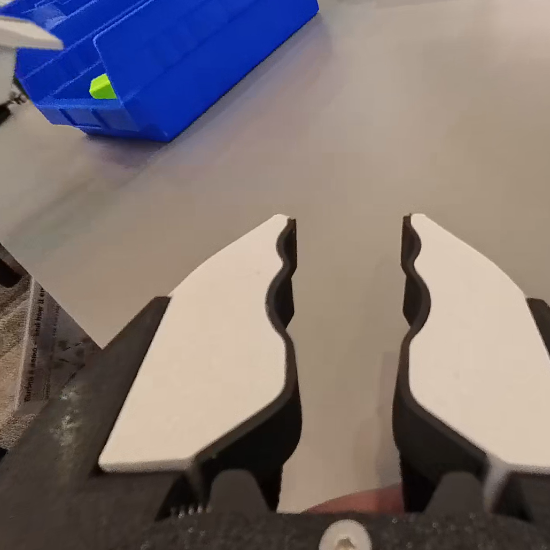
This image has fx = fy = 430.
Relative to the camera, the grey table at (x=532, y=100) sits at a depth of 234 mm.
From the camera's viewpoint, the farther of the spot at pixel (x=177, y=65) and the spot at pixel (x=481, y=45) is the spot at pixel (x=177, y=65).
Looking at the spot at pixel (x=114, y=180) and the spot at pixel (x=467, y=92), the camera sits closer to the spot at pixel (x=467, y=92).
The 3D distance between the grey table at (x=532, y=100) and the spot at pixel (x=36, y=459) comes to 285 mm.
The image puts the spot at pixel (x=289, y=244) at a depth of 122 mm.
Comparing the spot at pixel (x=36, y=459) and the spot at pixel (x=438, y=68), the more distant object is the spot at pixel (x=438, y=68).
